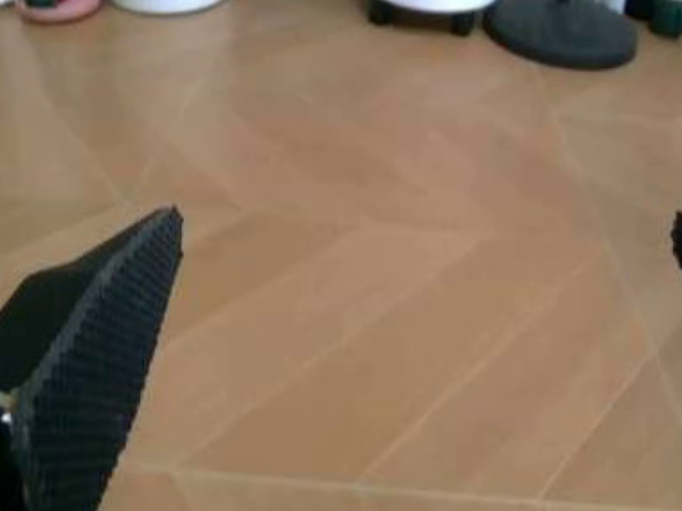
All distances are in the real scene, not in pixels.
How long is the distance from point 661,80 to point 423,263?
0.89 meters

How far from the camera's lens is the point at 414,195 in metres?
1.03

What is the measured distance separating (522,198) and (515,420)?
0.41m

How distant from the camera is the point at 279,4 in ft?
5.48

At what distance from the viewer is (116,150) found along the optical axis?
1.10 metres

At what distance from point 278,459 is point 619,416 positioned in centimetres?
42.0

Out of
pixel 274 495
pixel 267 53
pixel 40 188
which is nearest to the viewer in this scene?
pixel 274 495

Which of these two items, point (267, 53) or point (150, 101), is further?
point (267, 53)

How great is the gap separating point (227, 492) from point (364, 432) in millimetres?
162

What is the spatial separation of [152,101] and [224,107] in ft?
0.50

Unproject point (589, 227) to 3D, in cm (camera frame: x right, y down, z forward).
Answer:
(42.5, -3.6, 97.5)

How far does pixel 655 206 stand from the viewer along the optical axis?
102.5 cm

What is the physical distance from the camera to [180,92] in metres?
1.27

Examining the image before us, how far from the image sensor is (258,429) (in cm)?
69.5

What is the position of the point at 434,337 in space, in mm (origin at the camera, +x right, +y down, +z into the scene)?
(129, 83, 799)

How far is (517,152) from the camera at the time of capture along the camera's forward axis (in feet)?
3.74

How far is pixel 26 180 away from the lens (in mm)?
1024

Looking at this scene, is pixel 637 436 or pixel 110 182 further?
pixel 110 182

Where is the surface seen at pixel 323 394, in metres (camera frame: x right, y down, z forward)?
(-0.021, 0.128, 0.729)

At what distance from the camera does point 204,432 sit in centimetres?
68.9

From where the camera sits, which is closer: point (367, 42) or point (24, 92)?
point (24, 92)

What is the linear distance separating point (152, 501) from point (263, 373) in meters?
0.18

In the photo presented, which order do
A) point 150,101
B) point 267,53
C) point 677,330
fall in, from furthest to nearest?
point 267,53 > point 150,101 > point 677,330
